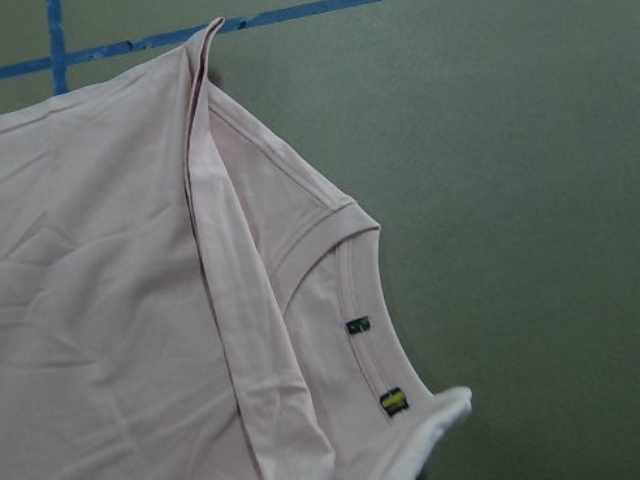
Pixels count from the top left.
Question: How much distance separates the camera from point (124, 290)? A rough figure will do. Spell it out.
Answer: three hundred forty-one millimetres

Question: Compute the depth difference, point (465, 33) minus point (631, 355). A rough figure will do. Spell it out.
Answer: seventy-seven millimetres

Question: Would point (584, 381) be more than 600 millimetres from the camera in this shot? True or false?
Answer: false

